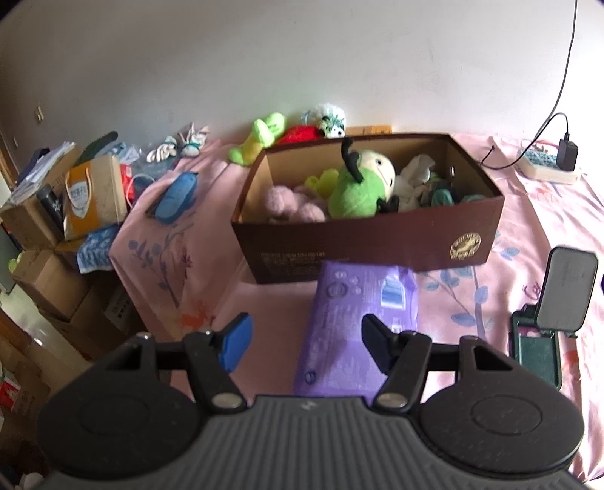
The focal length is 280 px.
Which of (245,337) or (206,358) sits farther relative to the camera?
(245,337)

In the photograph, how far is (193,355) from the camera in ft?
0.258

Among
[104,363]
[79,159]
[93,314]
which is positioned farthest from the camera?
[93,314]

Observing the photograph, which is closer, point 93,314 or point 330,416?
point 330,416

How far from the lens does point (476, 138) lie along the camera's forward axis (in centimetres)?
61.2

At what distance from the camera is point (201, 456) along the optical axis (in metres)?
0.040

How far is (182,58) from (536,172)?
3.197 feet

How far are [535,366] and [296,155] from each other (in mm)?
457

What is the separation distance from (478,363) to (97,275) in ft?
4.097

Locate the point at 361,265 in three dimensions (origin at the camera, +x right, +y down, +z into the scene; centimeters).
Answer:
(5.1, 1.6, 28.6)

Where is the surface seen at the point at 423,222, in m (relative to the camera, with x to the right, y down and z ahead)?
(0.114, -0.028, 0.270)

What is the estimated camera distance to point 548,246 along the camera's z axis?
1.038 feet

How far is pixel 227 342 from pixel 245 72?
2.538 ft

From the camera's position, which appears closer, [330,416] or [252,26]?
[330,416]

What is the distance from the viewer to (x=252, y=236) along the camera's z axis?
30.7cm

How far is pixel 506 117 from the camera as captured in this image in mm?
565

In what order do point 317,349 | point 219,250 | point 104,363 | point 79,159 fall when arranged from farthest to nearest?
point 79,159
point 219,250
point 317,349
point 104,363

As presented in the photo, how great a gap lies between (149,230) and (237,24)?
578mm

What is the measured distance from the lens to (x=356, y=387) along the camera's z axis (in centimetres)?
19.5

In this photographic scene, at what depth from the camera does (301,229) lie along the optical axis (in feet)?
0.939

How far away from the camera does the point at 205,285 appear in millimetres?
429

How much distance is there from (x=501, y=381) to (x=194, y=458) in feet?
0.254

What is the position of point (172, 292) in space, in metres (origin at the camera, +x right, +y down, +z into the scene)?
(-0.276, 0.085, 0.506)
